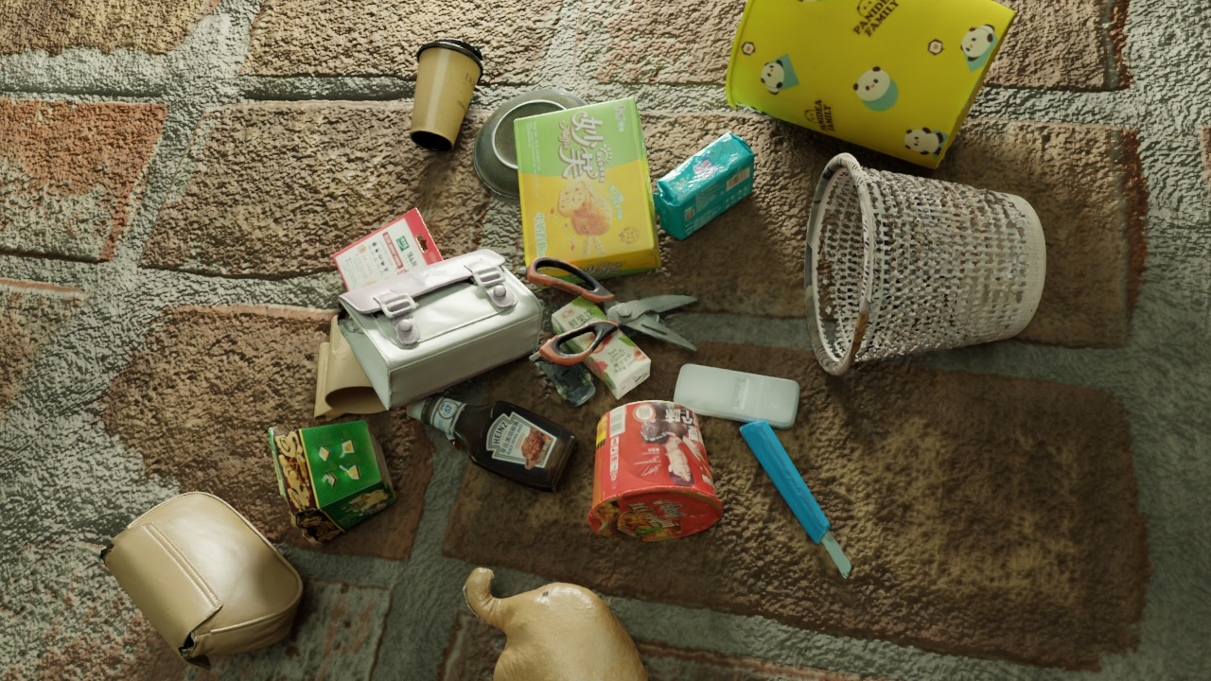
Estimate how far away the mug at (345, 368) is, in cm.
105.3
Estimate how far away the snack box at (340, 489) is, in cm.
98.2
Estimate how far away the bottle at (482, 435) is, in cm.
97.8
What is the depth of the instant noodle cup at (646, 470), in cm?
89.7
